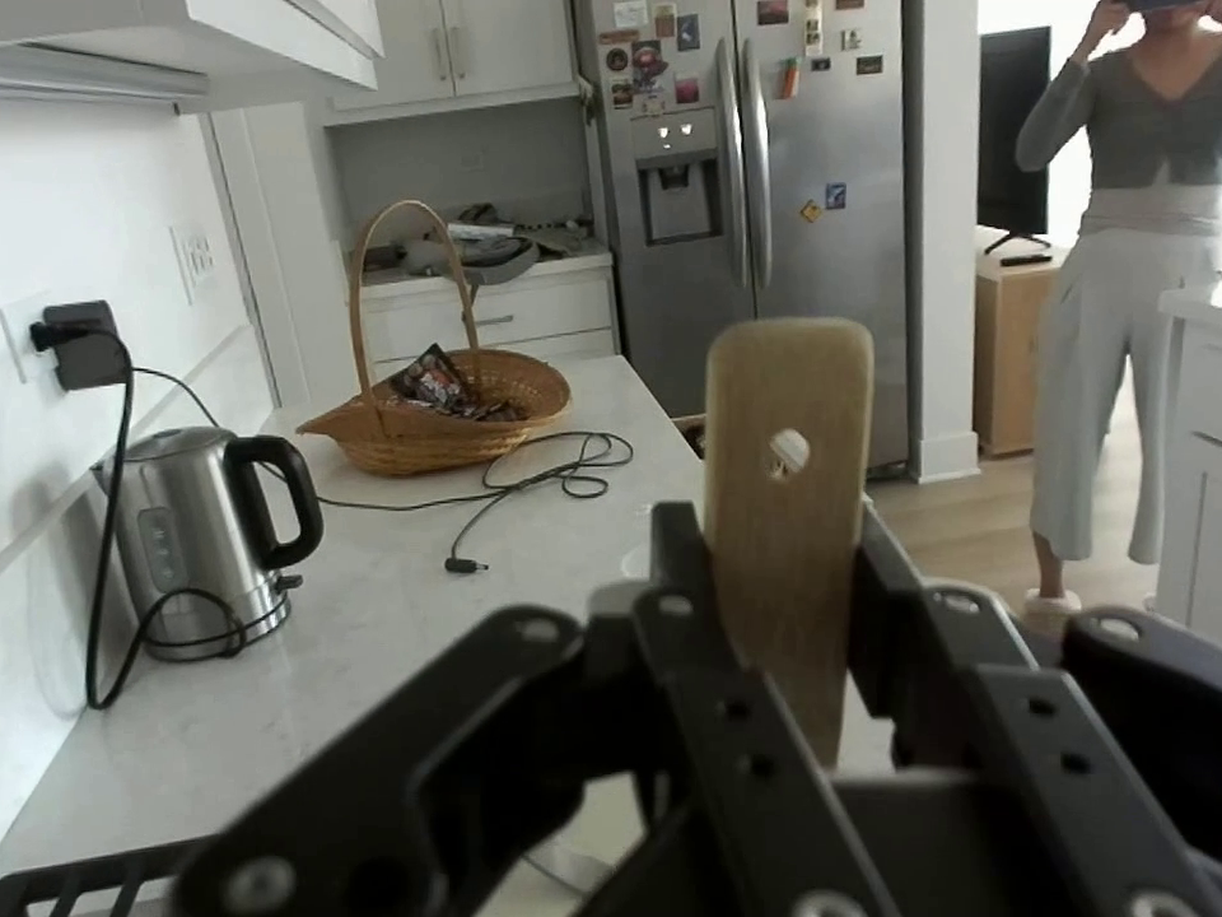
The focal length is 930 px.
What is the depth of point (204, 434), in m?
0.851
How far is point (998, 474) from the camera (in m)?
3.154
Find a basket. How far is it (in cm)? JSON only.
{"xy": [397, 441], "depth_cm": 118.5}
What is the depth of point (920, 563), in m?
2.659
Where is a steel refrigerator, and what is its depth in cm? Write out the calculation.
Pixel: (749, 97)
Edge pixels: (610, 236), (904, 231)
Size in the image = sqrt((904 - 610)^2 + (236 - 231)^2) = 294 px
Actual size ≈ 90.2 cm
Depth = focal length * actual size / size in the image = 930 * 90.2 / 294 = 285.3 cm
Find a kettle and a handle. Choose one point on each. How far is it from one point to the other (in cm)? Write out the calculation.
Kettle: at (205, 555), depth ≈ 82.8 cm
Handle: at (261, 450), depth ≈ 84.9 cm
Difference across the image ≈ 10.3 cm
Depth difference = 84.9 - 82.8 = 2.1 cm
Straight-line distance = sqrt(difference across the image^2 + depth difference^2) = sqrt(10.3^2 + 2.1^2) = 10.5 cm
